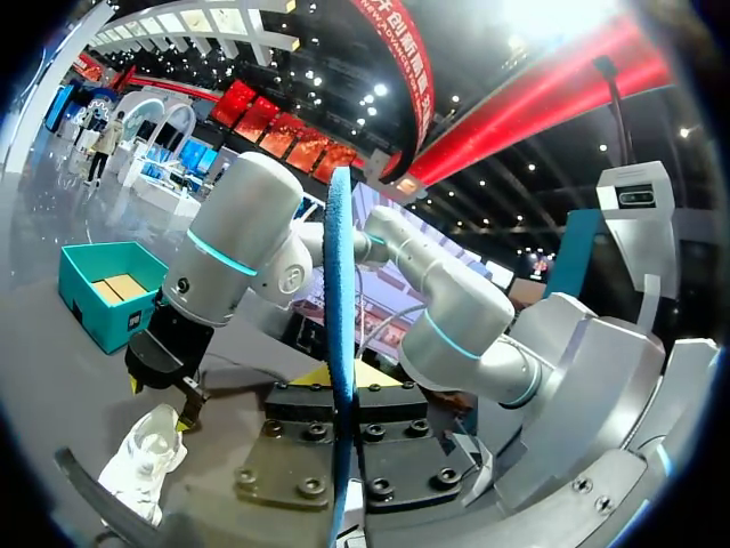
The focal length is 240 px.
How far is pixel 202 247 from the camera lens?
7.97 inches

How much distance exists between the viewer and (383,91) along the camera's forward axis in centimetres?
461.4

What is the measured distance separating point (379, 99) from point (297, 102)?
3210 millimetres

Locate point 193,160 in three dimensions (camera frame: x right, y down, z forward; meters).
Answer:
(-5.036, -3.467, 5.696)

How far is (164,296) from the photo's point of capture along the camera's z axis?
0.20 m

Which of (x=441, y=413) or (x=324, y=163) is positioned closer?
(x=441, y=413)

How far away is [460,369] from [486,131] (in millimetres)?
4886

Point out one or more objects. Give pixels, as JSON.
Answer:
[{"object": "insole", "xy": [339, 263]}]

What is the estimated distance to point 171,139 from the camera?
3.92m

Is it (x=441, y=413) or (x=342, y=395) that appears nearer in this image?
(x=342, y=395)

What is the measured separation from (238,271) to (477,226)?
8.74 meters

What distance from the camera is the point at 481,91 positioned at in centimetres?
342.7

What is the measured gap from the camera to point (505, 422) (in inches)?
13.80

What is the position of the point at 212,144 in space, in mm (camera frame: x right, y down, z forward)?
(-4876, -4362, 6385)

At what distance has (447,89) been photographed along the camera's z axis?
3924 millimetres

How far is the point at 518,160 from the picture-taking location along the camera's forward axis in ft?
15.56

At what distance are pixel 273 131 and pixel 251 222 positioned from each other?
840.6cm

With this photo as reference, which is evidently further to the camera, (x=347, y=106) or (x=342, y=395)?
(x=347, y=106)
